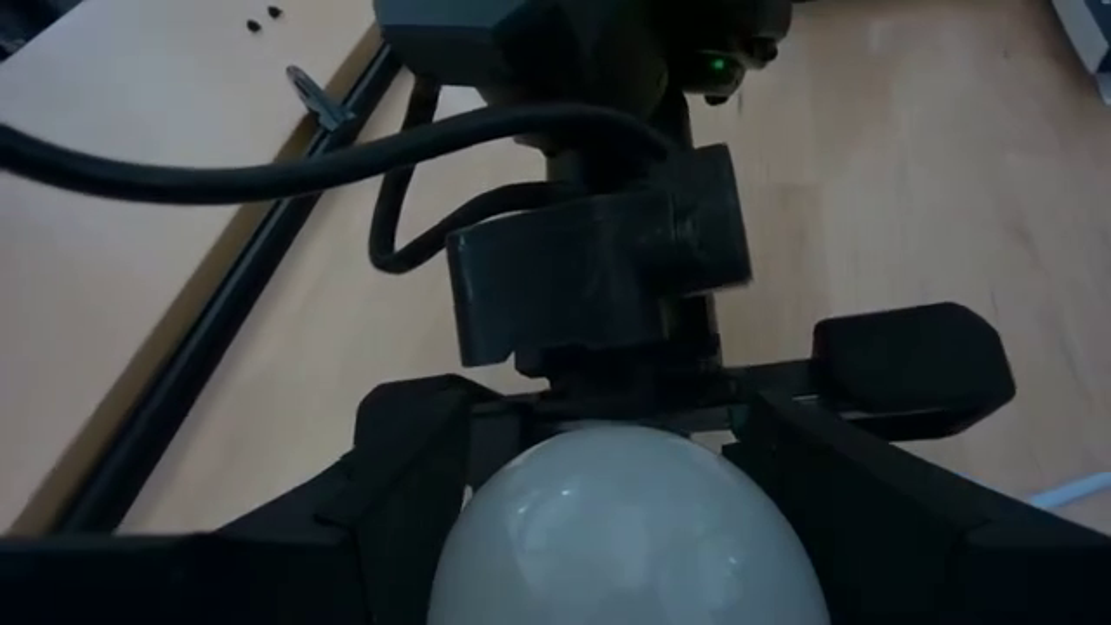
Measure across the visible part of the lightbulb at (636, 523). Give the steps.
True size ~ 4.7 cm
Edges: (455, 523), (788, 523)
Size in the image = 788 - 455 = 333 px
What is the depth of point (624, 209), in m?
0.12
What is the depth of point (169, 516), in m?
0.25
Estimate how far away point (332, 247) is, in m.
0.33
